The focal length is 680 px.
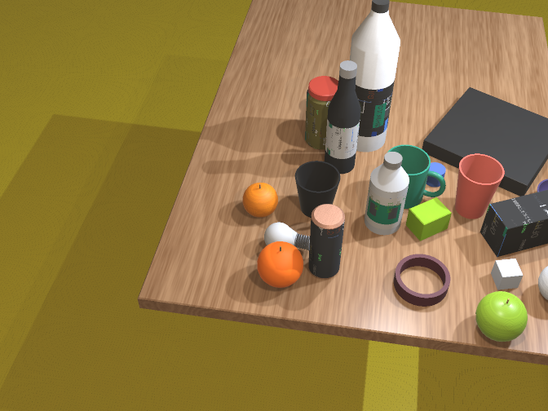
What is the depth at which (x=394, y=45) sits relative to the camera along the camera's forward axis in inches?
47.14

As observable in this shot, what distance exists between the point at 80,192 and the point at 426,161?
1.524 meters

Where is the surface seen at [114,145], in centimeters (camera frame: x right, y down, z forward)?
(-59.5, -22.4, 258.7)

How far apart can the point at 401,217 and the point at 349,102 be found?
0.735 ft

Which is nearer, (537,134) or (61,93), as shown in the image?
(537,134)

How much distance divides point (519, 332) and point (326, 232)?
0.329m

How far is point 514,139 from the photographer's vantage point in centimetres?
133.7

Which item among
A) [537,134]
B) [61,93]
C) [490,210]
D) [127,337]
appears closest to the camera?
[490,210]

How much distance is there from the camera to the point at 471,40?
5.370ft

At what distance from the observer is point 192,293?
1.126 m

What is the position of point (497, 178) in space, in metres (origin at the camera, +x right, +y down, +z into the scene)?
(0.398, -0.047, 1.196)

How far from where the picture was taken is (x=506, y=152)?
1312 millimetres

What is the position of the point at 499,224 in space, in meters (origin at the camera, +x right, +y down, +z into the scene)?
(0.383, 0.033, 1.142)

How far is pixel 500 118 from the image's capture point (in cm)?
138.2

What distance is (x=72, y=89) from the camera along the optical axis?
9.252 feet

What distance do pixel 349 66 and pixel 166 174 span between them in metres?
1.414

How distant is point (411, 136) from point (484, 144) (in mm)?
150

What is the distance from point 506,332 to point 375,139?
482 mm

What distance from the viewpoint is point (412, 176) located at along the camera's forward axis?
119.4 cm

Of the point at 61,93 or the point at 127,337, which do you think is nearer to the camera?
the point at 127,337

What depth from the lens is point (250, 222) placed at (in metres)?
1.233

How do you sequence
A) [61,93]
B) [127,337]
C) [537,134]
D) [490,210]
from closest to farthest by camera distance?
[490,210] < [537,134] < [127,337] < [61,93]

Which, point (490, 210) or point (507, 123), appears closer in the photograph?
point (490, 210)
